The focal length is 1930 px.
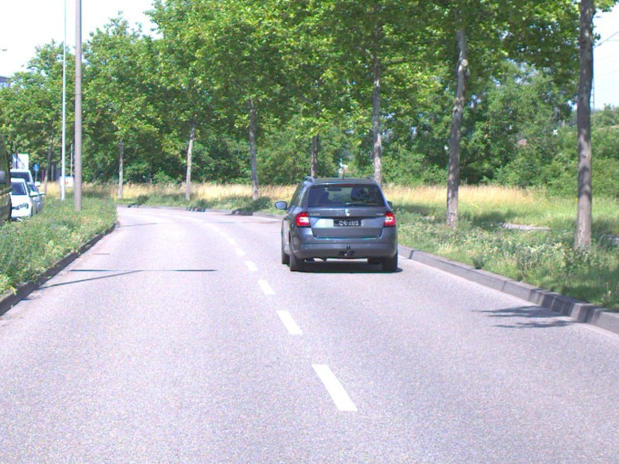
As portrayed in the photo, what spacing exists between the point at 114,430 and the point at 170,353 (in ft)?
16.6

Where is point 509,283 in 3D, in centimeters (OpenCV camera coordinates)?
(264, 68, 2574)

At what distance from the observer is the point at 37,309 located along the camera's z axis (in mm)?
22207

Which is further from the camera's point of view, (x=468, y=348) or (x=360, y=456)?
(x=468, y=348)

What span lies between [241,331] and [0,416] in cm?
695

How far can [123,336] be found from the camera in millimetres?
18548

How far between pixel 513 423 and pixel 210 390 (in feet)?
9.04

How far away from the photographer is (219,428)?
11869 millimetres

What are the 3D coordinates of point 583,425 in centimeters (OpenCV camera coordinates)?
(170, 119, 1210)

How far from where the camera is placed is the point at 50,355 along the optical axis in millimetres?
16581

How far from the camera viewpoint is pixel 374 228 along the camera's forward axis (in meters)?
28.6

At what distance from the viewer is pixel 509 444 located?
444 inches

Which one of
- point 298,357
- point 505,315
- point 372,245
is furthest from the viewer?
point 372,245

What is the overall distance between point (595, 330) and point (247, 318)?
377 centimetres

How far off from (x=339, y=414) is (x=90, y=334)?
21.8 feet

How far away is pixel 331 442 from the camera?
11.2 m

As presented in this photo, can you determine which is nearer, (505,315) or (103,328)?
(103,328)

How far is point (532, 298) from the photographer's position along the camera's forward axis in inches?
938

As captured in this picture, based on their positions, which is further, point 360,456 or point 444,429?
point 444,429

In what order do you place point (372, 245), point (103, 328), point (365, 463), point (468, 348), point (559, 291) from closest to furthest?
point (365, 463) < point (468, 348) < point (103, 328) < point (559, 291) < point (372, 245)

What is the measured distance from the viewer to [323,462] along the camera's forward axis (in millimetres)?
10503

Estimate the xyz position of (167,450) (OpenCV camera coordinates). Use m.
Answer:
(-0.80, 1.23, 10.89)

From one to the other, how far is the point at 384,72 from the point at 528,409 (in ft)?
168
